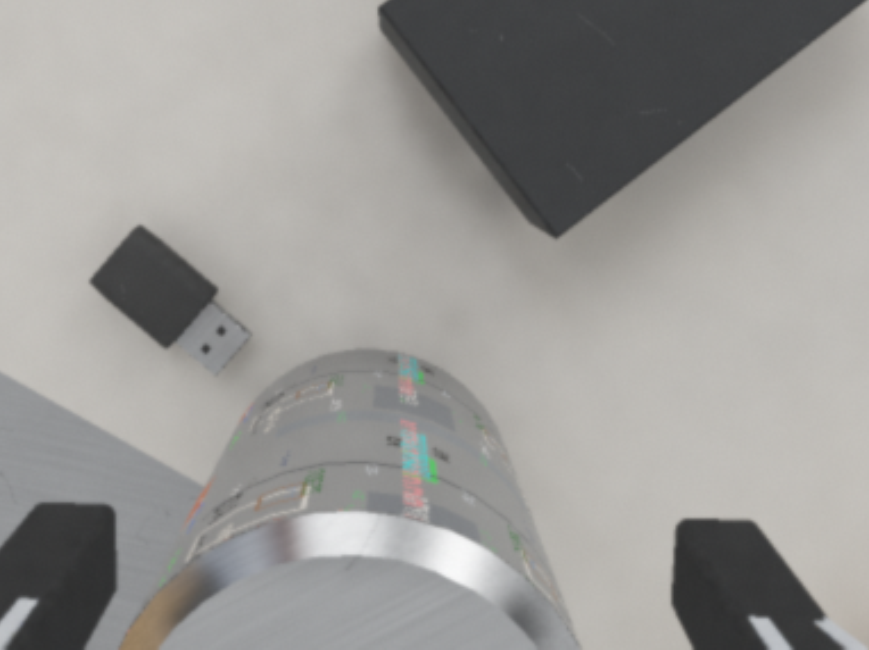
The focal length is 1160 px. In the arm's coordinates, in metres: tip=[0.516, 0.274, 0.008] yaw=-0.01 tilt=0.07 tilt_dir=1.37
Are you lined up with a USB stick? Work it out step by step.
USB stick: at (169, 298)
Going straight down, the gripper lands at: (394, 550)
Error right in the image ~ -0.049 m
Error up in the image ~ 0.015 m
Image right, in the arm's axes = (cos(yaw), sin(yaw)) = (cos(-0.01), sin(-0.01)) = (1.000, -0.010)
Image up, in the arm's axes = (-sin(yaw), cos(yaw)) = (0.010, 1.000)
Move = error right * image right + error up * image up = -0.049 * (1.000, -0.010) + 0.015 * (0.010, 1.000) = (-0.049, 0.015) m
New position = tip + move = (0.516, 0.274) + (-0.049, 0.015) = (0.467, 0.289) m
Distance to move = sqrt((-0.049)**2 + 0.015**2) = 0.051 m
Lined up (within 0.02 m)? 0.051 >= 0.02, so no
